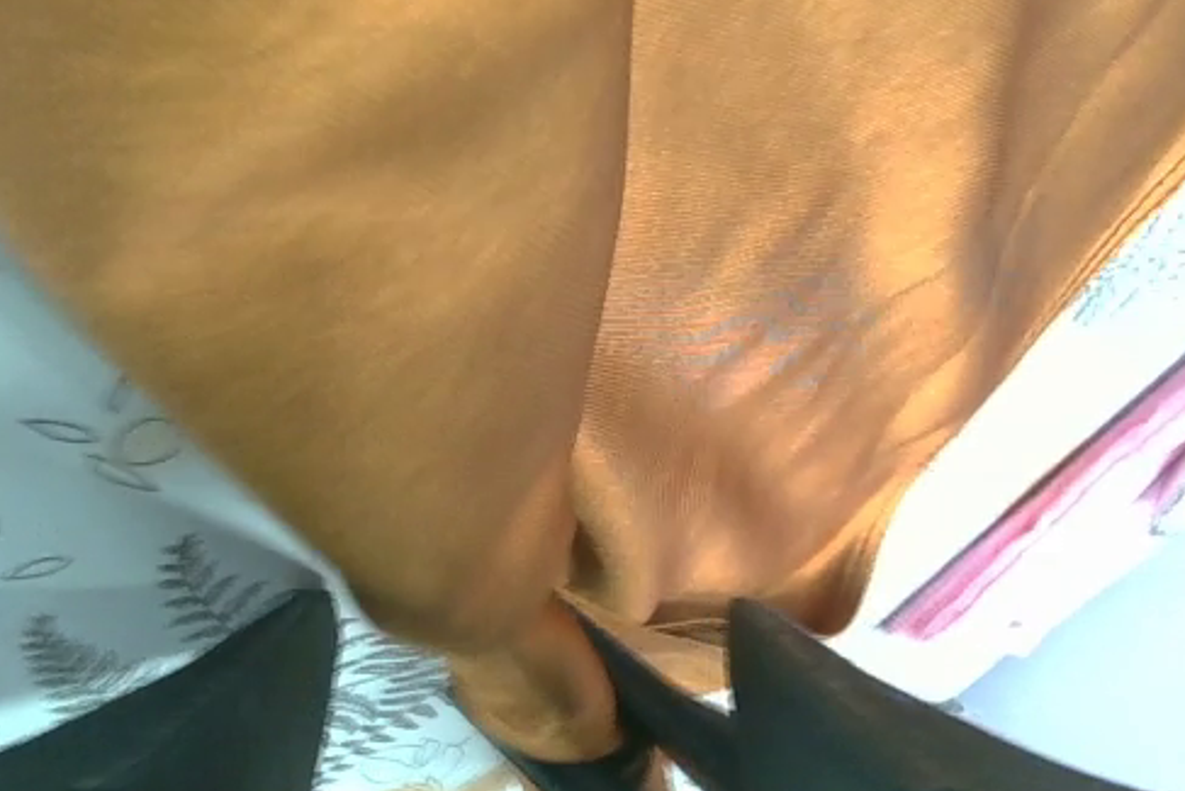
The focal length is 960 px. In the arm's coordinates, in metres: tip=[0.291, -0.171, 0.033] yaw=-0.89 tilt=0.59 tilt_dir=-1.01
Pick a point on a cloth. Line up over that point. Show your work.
Cloth: pixel (1115, 492)
Going straight down, the gripper lands at: (466, 534)
Offset right in the image ≈ 0.286 m
Offset up in the image ≈ -0.181 m, ignoring height (the point only appears above the landing spot because of the viewpoint)
Image right, in the arm's axes = (cos(yaw), sin(yaw)) = (cos(-0.89), sin(-0.89)) = (0.629, -0.777)
Image up, in the arm's axes = (-sin(yaw), cos(yaw)) = (0.777, 0.629)
Move = offset right · image right + offset up · image up = 0.286 · (0.629, -0.777) + (-0.181) · (0.777, 0.629) = (0.039, -0.336) m
New position = tip + move = (0.291, -0.171) + (0.039, -0.336) = (0.330, -0.507) m
Length of the move = √(0.039² + (-0.336)²) = 0.338 m
Lined up before moving (within 0.02 m)? 0.338 ≥ 0.02, so no
